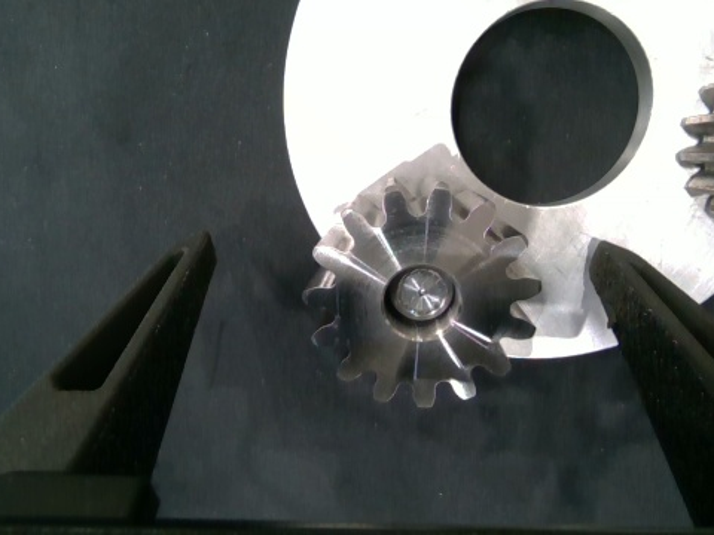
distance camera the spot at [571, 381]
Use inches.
5.8 inches
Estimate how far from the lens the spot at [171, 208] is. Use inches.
5.6 inches
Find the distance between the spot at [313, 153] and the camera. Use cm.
12.7 centimeters
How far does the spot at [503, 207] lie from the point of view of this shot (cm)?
12.7 centimeters
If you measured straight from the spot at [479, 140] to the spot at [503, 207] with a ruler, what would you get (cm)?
2.0 centimeters
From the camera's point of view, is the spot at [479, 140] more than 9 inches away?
no
